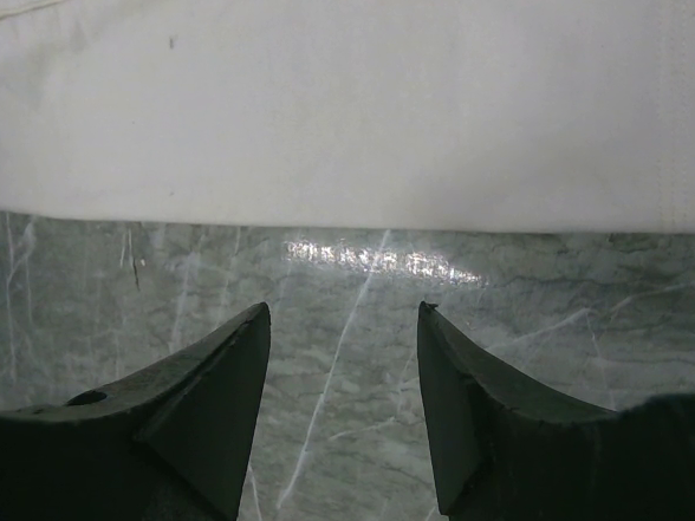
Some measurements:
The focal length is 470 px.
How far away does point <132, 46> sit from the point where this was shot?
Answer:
23.7 centimeters
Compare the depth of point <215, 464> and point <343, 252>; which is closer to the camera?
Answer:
point <215, 464>
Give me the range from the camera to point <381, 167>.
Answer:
19.1 centimeters
